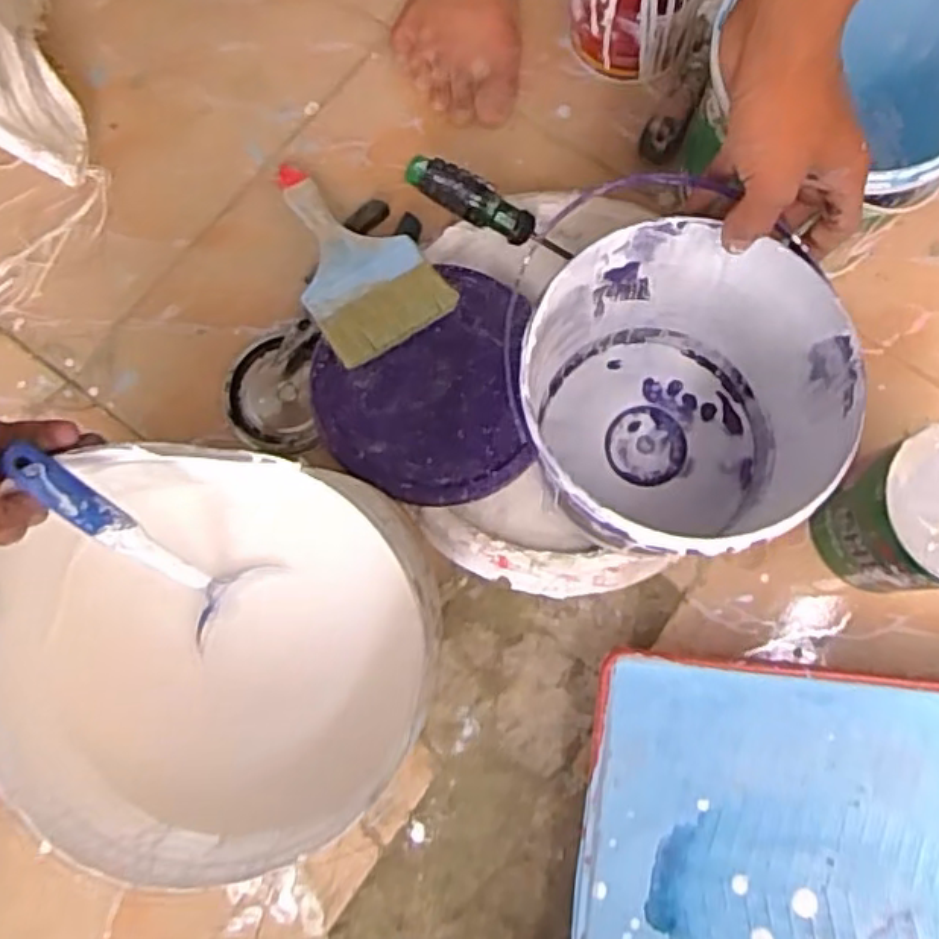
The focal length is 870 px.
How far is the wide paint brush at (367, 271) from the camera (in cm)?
67.0
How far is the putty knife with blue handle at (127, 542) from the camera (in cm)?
50.8
